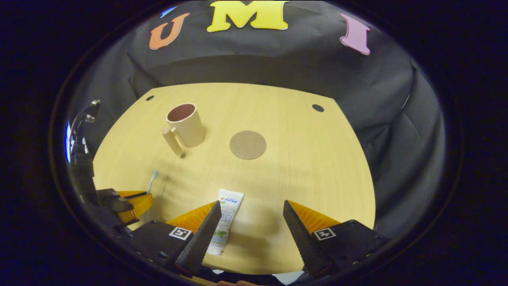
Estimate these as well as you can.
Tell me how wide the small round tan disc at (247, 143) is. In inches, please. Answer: about 3.7in
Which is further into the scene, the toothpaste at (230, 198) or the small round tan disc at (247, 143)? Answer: the small round tan disc
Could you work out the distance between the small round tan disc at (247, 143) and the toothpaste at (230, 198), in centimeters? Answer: about 15.9cm
